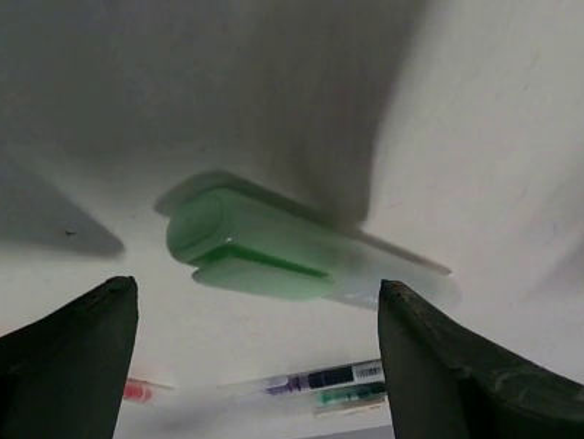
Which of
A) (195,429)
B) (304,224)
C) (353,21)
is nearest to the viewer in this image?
(353,21)

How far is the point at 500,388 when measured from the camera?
0.08 metres

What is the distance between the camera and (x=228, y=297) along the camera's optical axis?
19.7 centimetres

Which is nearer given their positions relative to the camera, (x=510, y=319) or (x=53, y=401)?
(x=53, y=401)

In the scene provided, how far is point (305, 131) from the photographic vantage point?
0.367 feet

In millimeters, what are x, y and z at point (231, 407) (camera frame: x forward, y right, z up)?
(434, -46, -144)

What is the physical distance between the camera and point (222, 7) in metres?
0.08

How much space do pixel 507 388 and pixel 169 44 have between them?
0.07 metres

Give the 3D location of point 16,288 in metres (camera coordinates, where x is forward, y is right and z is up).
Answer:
(0.163, -0.080, -0.020)

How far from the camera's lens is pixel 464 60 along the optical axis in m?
0.10

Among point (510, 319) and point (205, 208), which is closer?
point (205, 208)

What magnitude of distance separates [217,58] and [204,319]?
14.2 cm

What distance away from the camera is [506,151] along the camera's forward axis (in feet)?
0.43

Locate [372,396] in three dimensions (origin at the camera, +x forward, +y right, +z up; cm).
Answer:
(42.0, 5.9, -13.0)

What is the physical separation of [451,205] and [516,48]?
0.199 ft

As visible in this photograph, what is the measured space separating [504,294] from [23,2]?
22.0 centimetres

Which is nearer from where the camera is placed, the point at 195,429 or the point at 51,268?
the point at 51,268

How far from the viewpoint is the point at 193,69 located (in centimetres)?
9.1

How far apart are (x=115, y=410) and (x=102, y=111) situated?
71 millimetres

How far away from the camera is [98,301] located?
0.399ft

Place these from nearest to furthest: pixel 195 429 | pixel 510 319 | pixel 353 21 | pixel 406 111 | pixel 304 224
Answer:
pixel 353 21, pixel 406 111, pixel 304 224, pixel 510 319, pixel 195 429

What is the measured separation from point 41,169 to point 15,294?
7.3cm

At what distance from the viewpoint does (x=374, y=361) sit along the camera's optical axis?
33.9 centimetres
